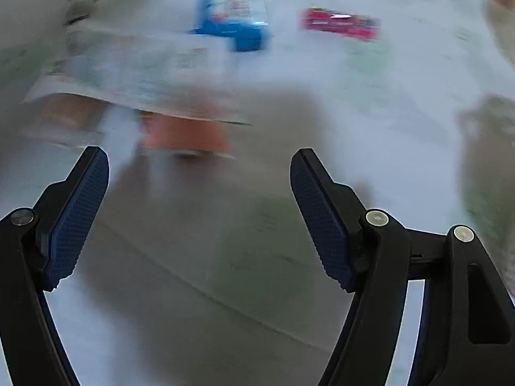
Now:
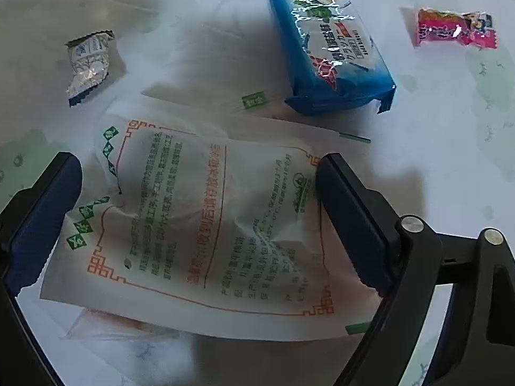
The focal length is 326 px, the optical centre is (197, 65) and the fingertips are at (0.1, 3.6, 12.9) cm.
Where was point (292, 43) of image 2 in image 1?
[203, 6]
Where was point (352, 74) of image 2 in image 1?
[232, 21]
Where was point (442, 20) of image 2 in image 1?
[329, 17]
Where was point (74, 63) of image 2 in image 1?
[71, 6]
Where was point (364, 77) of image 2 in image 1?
[242, 26]
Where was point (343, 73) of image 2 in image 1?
[227, 21]
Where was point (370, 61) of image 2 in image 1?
[250, 19]
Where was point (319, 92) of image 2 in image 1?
[210, 28]
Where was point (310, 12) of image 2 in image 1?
out of view
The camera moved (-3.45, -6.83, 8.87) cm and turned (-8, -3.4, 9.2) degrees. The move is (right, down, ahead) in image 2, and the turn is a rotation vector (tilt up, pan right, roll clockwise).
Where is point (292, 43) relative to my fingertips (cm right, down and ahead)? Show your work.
Same point in image 1: (203, 6)
Lens distortion: small
Corrected for the turn = (203, 6) rotated by (8, 3.4, -9.2) degrees = (209, -44)
Disparity in y = -44 - 43 = -87 px
Pixels from centre = -44 - 65 = -109 px
Depth = (focal length × move down - pixels from centre × move ahead) / disparity = (326 × (-6.83) - (-109) × 8.87) / (-87) = (-2226.58 - (-966.83)) / (-87) = -1259.75 / (-87) = 14.5 cm
Right of the camera = (x - centre x) × depth / focal length = (292 - 197) × 14.5 / 326 = 4.2 cm
Down from the camera = (y - centre y) × depth / focal length = (43 - 65) × 14.5 / 326 = -1.0 cm
From the fingertips = (right, down, depth) - fingertips = (4.2, -1.0, 14.5) - (0.1, 3.6, 12.9) = (4.1, -4.6, 1.6) cm
Would the fingertips close on that exact spot? no
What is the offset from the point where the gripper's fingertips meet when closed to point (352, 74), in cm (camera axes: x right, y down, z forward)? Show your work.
Same point in image 1: (232, 21)
Lens distortion: too large to triangulate
Depth by eye ≈ 12.7 cm
Right of the camera ≈ 6.5 cm
Down from the camera ≈ 0.4 cm
From the fingertips = (right, down, depth) - fingertips = (6.5, 0.4, 12.7) - (0.1, 3.6, 12.9) = (6.4, -3.2, -0.2) cm
Would the fingertips close on that exact spot? no
